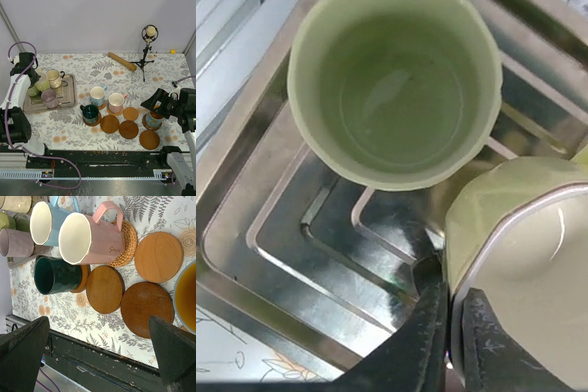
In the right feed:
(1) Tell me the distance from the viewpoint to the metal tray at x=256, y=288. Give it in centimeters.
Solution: 31.0
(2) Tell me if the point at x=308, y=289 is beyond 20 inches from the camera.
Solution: no
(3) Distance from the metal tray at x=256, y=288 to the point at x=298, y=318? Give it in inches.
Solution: 1.2
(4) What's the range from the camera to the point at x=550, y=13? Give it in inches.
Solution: 11.1
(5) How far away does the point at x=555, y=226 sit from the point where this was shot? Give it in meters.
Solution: 0.184
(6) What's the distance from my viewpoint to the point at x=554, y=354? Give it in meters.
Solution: 0.165
